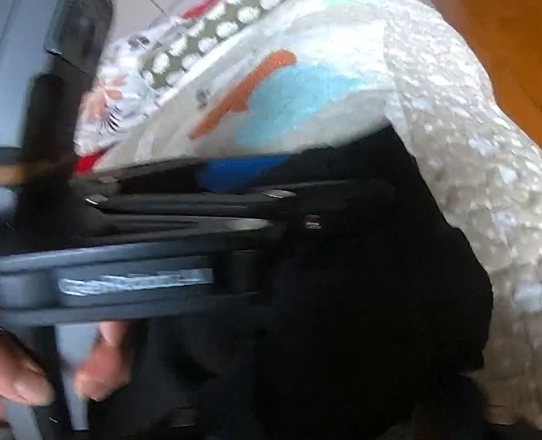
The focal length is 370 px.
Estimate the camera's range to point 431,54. About 260 millimetres.
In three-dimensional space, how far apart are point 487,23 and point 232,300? About 1507 millimetres.
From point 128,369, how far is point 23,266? About 86 millimetres.
